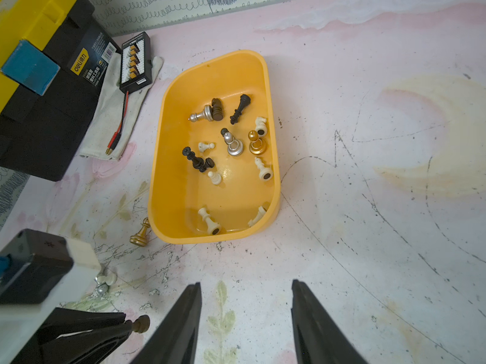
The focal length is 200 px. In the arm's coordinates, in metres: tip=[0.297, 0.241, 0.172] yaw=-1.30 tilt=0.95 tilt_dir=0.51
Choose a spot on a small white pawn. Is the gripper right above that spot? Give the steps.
Small white pawn: pixel (214, 226)
Going straight down, the gripper lands at: (287, 287)
Offset right in the picture: about -0.086 m
Offset up in the picture: about 0.064 m
Picture right, in the arm's axes = (cos(yaw), sin(yaw)) = (cos(-1.30), sin(-1.30)) = (0.267, -0.964)
Picture up, in the arm's axes = (-sin(yaw), cos(yaw)) = (0.964, 0.267)
Move = offset right * picture right + offset up * picture up = -0.086 * (0.267, -0.964) + 0.064 * (0.964, 0.267) = (0.039, 0.100) m
New position = tip + move = (0.297, 0.241) + (0.039, 0.100) = (0.336, 0.341) m
Distance to move = sqrt(0.039^2 + 0.100^2) = 0.107 m
Lined up (within 0.02 m)? 0.107 >= 0.02, so no
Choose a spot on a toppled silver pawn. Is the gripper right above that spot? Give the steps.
Toppled silver pawn: pixel (234, 143)
Going straight down, the gripper lands at: (287, 287)
Offset right in the picture: about -0.057 m
Offset up in the picture: about 0.173 m
Picture right, in the arm's axes = (cos(yaw), sin(yaw)) = (cos(-1.30), sin(-1.30)) = (0.267, -0.964)
Picture up, in the arm's axes = (-sin(yaw), cos(yaw)) = (0.964, 0.267)
Move = offset right * picture right + offset up * picture up = -0.057 * (0.267, -0.964) + 0.173 * (0.964, 0.267) = (0.152, 0.101) m
New position = tip + move = (0.297, 0.241) + (0.152, 0.101) = (0.449, 0.342) m
Distance to move = sqrt(0.152^2 + 0.101^2) = 0.182 m
Lined up (within 0.02 m)? 0.182 >= 0.02, so no
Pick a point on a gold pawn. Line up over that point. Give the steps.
Gold pawn: pixel (139, 238)
Going straight down, the gripper lands at: (287, 287)
Offset right in the picture: about -0.204 m
Offset up in the picture: about 0.057 m
Picture right, in the arm's axes = (cos(yaw), sin(yaw)) = (cos(-1.30), sin(-1.30)) = (0.267, -0.964)
Picture up, in the arm's axes = (-sin(yaw), cos(yaw)) = (0.964, 0.267)
Move = offset right * picture right + offset up * picture up = -0.204 * (0.267, -0.964) + 0.057 * (0.964, 0.267) = (0.000, 0.212) m
New position = tip + move = (0.297, 0.241) + (0.000, 0.212) = (0.297, 0.453) m
Distance to move = sqrt(0.000^2 + 0.212^2) = 0.212 m
Lined up before moving (within 0.02 m)? 0.212 >= 0.02, so no
